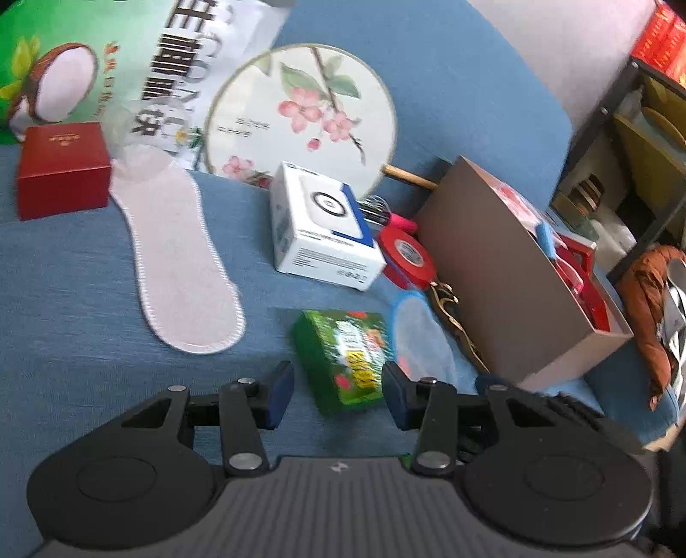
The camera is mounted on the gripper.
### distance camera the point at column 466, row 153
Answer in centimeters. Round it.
37 centimeters

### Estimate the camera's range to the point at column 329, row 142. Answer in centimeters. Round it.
30 centimeters

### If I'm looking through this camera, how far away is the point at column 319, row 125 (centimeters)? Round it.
29 centimeters

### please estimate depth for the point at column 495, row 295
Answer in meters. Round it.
0.28 meters

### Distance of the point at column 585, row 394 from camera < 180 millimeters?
No

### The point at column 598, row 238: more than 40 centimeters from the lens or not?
Yes

